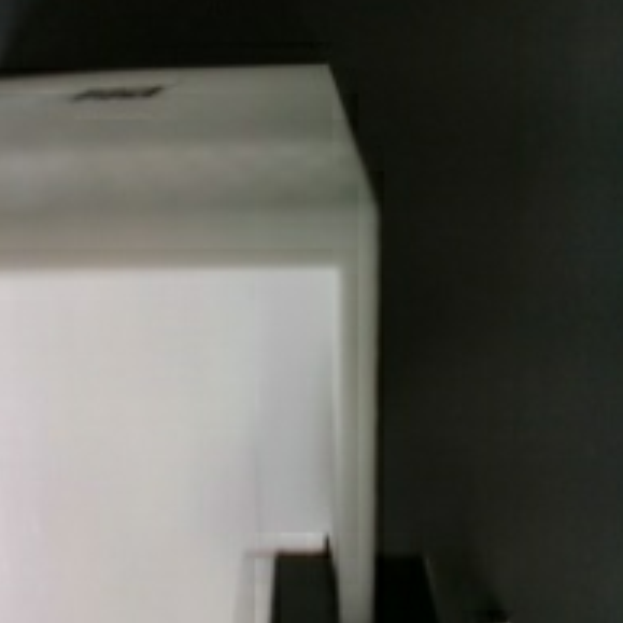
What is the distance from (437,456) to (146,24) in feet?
0.454

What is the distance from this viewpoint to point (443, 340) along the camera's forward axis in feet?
0.629

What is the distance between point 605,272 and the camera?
0.188 m

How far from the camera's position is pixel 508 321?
19.1 cm

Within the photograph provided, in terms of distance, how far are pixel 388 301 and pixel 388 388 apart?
20 mm

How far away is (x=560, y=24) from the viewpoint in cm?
17.2

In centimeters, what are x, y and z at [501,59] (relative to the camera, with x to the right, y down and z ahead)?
(6.5, -4.8, 17.4)

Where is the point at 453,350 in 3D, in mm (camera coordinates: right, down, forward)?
(54, 8, 193)

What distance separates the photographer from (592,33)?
173mm

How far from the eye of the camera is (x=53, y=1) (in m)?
0.169

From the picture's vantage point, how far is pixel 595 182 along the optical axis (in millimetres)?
182

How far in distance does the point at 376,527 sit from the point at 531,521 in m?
0.063

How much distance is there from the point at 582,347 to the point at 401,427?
7.0 cm

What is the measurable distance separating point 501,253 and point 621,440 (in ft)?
0.222

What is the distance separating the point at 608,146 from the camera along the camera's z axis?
0.591 feet

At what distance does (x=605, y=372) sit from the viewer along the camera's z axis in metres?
0.196

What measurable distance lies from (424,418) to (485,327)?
0.030m

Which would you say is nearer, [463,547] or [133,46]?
[133,46]

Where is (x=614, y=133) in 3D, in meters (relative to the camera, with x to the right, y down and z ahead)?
(0.106, -0.035, 0.179)
